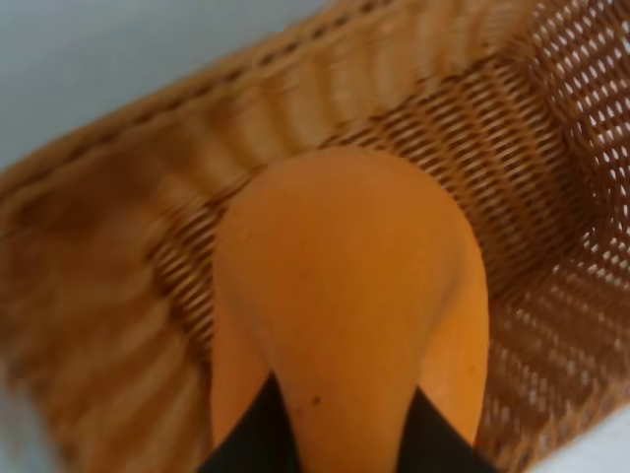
Which is the far one, pixel (562, 234) or pixel (99, 169)?
A. pixel (99, 169) B. pixel (562, 234)
B. pixel (562, 234)
please estimate depth for pixel (606, 216)
A. 9.5 cm B. 17.0 cm C. 5.3 cm D. 30.5 cm
D. 30.5 cm
What's the distance to pixel (302, 22) from the camera position?
A. 21.4 cm B. 166.9 cm C. 84.2 cm D. 42.5 cm
A. 21.4 cm
